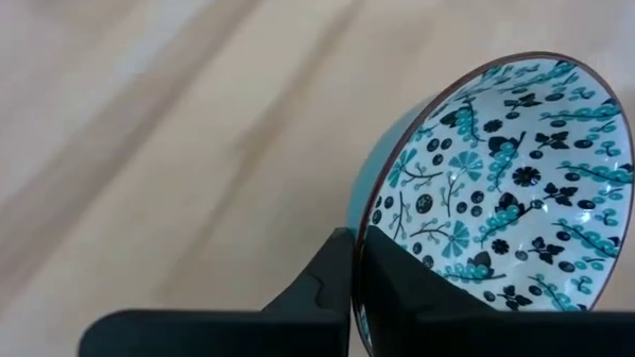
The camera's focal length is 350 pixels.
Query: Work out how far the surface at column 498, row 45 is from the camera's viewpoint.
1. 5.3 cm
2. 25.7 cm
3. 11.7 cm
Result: 2
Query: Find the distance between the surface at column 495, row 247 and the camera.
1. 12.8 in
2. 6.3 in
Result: 2
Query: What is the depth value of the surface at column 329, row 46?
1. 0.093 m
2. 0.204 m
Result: 2
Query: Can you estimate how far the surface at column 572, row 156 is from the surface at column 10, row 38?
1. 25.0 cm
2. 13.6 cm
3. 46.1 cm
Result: 1
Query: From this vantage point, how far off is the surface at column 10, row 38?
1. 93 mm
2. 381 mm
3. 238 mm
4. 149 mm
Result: 4
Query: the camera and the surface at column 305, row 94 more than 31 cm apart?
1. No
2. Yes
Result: 1
